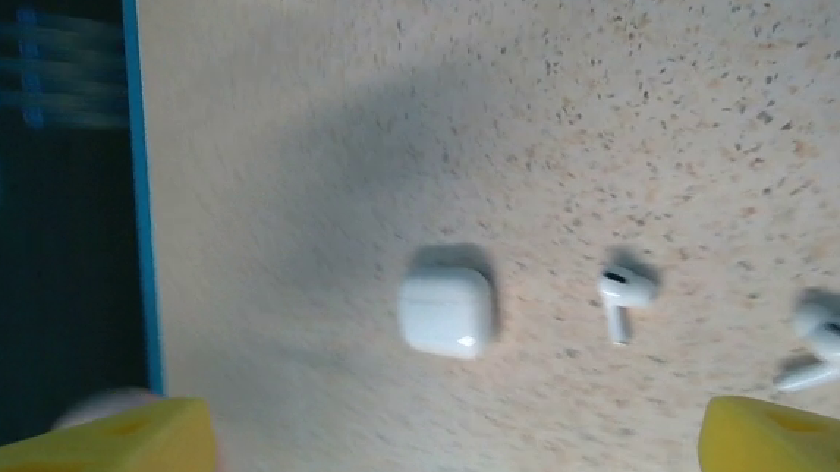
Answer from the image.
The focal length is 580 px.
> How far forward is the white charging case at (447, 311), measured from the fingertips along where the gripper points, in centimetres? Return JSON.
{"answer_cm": 15.9}
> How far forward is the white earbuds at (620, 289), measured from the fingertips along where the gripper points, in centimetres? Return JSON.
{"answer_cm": 11.8}
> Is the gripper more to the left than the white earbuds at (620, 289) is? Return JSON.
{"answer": true}
